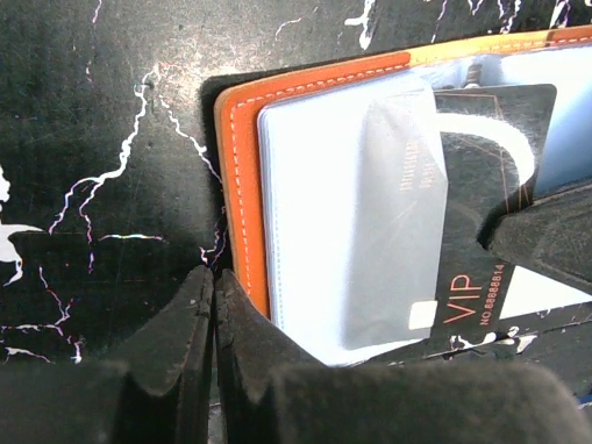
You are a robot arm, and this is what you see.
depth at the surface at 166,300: 5.7 inches.
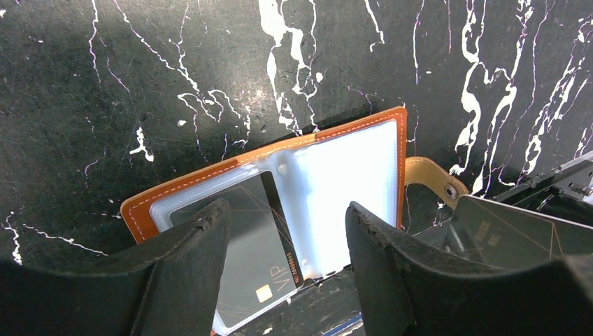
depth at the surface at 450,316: 2.2 inches.
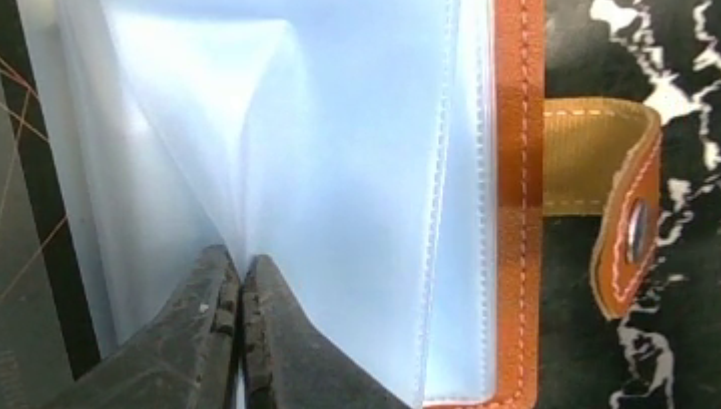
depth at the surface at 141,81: 4.9 inches.
